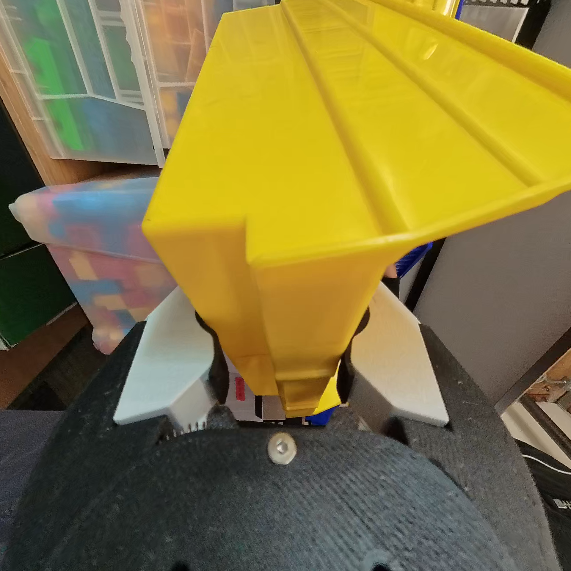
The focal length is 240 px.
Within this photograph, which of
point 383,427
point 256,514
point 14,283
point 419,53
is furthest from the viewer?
point 14,283

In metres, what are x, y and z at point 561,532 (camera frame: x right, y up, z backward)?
(0.267, -0.239, -0.232)

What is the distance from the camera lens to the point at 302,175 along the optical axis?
0.064m

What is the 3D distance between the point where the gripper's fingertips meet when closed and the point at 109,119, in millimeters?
403

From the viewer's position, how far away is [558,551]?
0.751 ft

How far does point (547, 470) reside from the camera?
26.8 cm

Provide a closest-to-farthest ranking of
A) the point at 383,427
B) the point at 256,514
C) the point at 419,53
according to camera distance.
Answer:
the point at 256,514 < the point at 383,427 < the point at 419,53

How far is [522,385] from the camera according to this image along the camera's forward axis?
0.712 metres

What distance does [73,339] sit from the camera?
117.3 cm

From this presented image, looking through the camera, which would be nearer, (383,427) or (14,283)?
(383,427)

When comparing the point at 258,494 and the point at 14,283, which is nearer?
the point at 258,494

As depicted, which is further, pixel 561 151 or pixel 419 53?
pixel 419 53

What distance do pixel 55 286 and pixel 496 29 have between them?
1.503 m

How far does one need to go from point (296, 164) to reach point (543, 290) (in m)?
0.919

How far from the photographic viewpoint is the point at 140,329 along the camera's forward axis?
85 millimetres

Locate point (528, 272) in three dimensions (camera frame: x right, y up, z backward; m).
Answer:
(0.712, 0.038, -0.702)

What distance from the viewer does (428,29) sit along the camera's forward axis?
0.103 metres

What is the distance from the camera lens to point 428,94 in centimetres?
7.6

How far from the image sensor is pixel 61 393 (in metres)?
1.160

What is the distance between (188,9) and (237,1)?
6.3 cm

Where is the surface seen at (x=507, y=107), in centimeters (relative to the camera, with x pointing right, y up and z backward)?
(6.2, 4.9, -6.6)

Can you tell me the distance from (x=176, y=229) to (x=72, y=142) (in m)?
0.491

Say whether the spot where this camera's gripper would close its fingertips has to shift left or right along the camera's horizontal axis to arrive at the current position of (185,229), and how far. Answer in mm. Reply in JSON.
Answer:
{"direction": "left", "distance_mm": 23}

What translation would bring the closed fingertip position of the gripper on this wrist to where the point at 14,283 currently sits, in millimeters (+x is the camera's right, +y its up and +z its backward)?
(-638, -9, -411)

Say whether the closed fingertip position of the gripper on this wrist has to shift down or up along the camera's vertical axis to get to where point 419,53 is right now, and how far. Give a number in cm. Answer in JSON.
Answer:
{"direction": "up", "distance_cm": 7.3}

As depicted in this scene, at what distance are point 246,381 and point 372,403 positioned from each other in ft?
0.284
